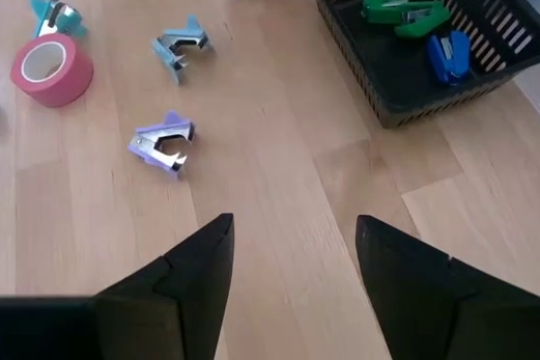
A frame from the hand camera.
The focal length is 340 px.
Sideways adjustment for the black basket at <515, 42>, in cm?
I'd say 15 cm to the right.
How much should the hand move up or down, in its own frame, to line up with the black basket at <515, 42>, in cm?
You'd move 6 cm up.
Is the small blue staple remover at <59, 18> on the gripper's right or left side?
Left!
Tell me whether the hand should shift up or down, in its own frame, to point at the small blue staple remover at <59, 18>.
It's up in the gripper's frame.
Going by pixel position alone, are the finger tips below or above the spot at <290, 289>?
In the image, the finger tips are above the spot at <290, 289>.
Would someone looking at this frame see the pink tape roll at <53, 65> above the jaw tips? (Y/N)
Y.
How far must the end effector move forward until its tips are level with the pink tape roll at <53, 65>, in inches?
Still 9 in.
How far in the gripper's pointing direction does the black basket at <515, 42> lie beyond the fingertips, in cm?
14 cm along the approach axis.
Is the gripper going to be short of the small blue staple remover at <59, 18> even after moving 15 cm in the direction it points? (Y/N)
Y.
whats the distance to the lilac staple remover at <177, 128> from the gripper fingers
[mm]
Approximately 170 mm.
